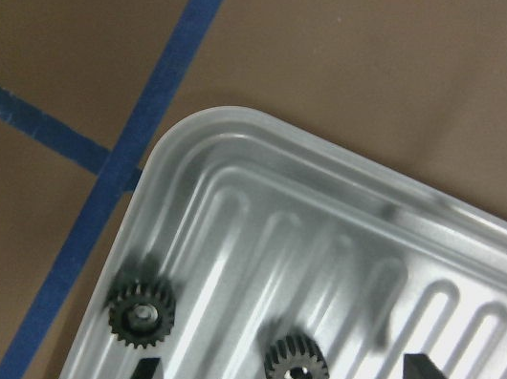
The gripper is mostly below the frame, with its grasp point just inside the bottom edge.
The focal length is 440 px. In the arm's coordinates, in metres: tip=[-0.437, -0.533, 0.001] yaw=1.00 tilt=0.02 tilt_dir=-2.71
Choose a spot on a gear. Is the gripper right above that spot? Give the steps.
Gear: at (296, 365)
Spot straight below the gripper: (280, 369)
Error right in the image ≈ 0.005 m
Error up in the image ≈ 0.007 m
Image right, in the arm's axes = (cos(yaw), sin(yaw)) = (cos(1.00), sin(1.00)) = (0.540, 0.841)
Image up, in the arm's axes = (-sin(yaw), cos(yaw)) = (-0.841, 0.540)
Move = error right × image right + error up × image up = 0.005 × (0.540, 0.841) + 0.007 × (-0.841, 0.540) = (-0.003, 0.008) m
Goal = tip + move = (-0.437, -0.533) + (-0.003, 0.008) = (-0.440, -0.525) m
Length of the move = √((-0.003)² + 0.008²) = 0.009 m
Lined up (within 0.02 m)? 0.009 < 0.02, so yes
